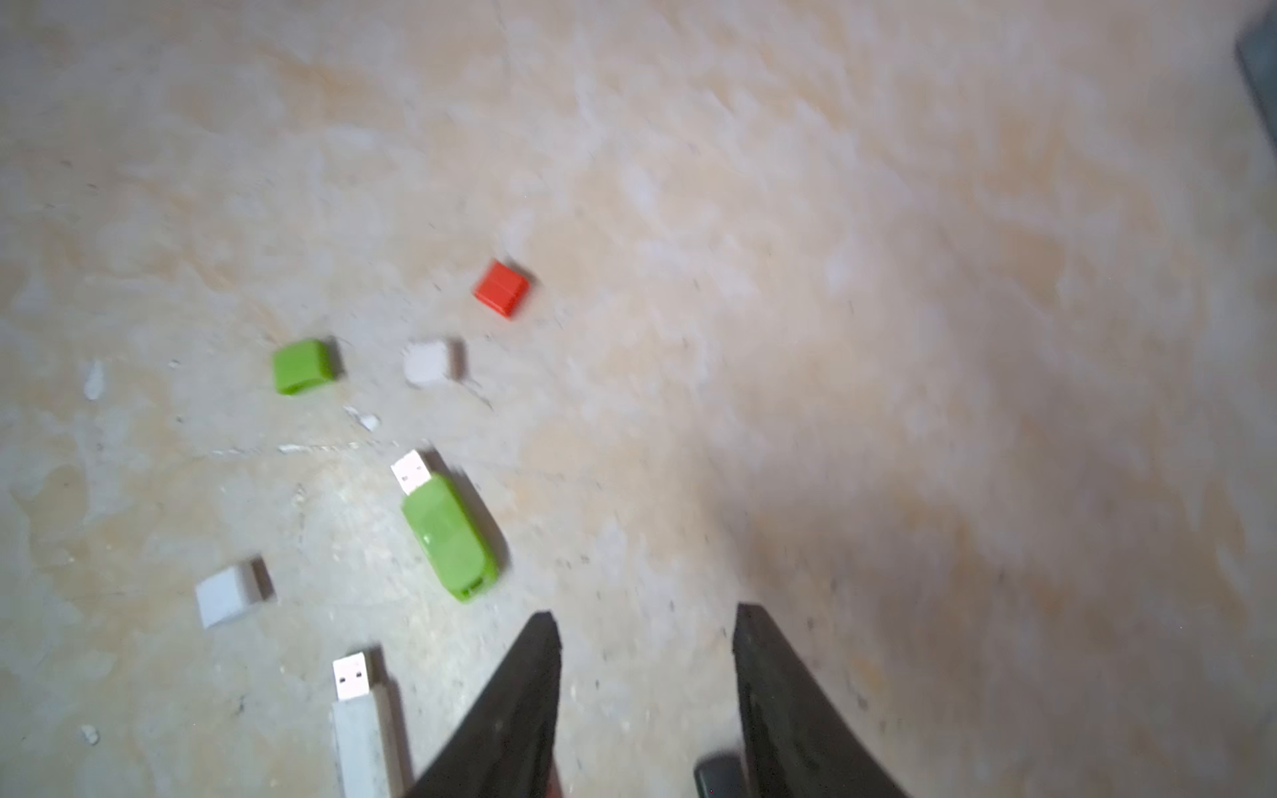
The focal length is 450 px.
Prompt: Need the usb drive at (459, 555)'s length.
Response: 5.6cm

Prompt: Set the gripper width for the usb drive at (459, 555): how wide is it?
Response: 2.0cm

Prompt: Camera distance of the usb drive at (459, 555)?
Response: 16.3cm

